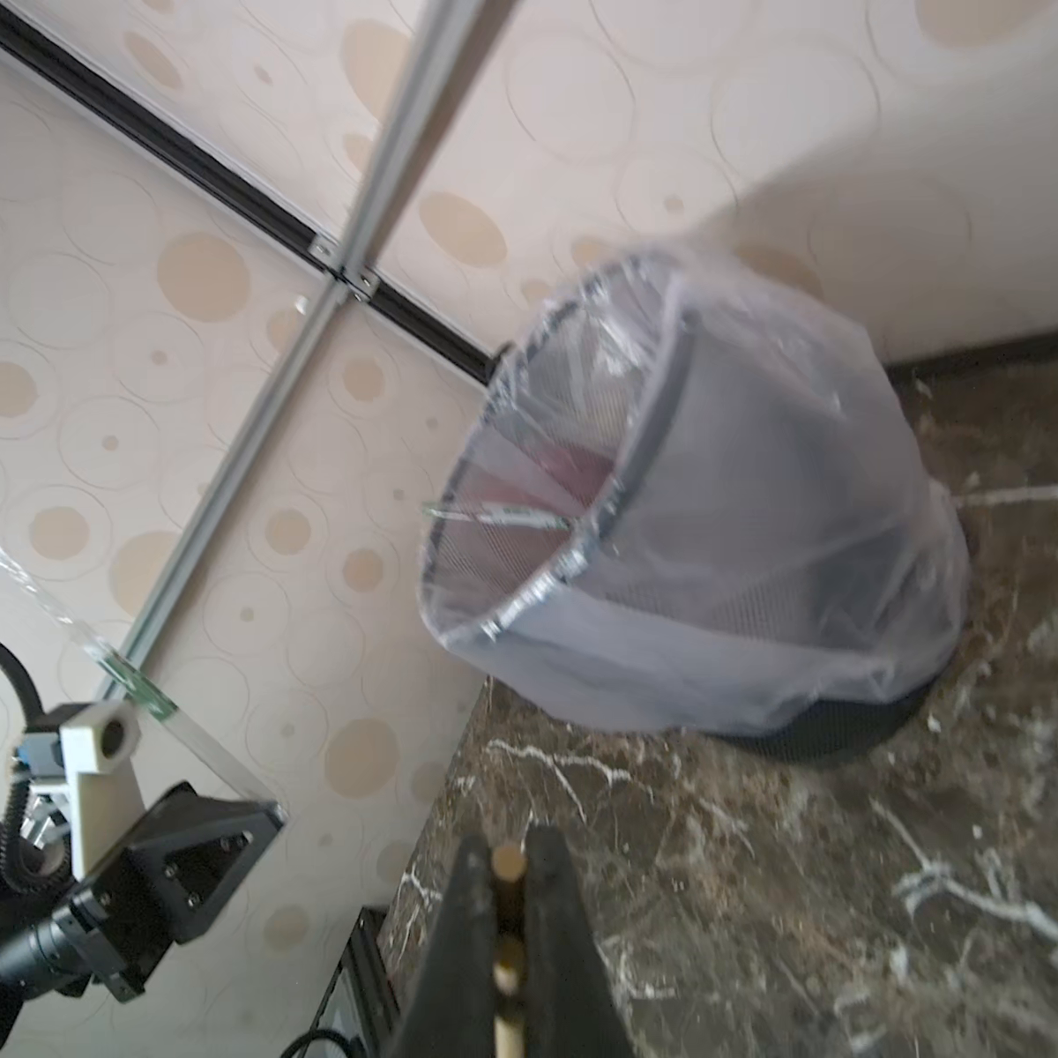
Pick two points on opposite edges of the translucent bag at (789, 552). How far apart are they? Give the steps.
Physical size ≈ 32.7 cm
Edges: (481, 416), (960, 628)
Apparent size = √((960 − 481)² + (628 − 416)²) = 524 px
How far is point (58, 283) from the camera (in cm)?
68.3
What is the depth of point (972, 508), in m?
0.388
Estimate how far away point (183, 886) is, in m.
0.337
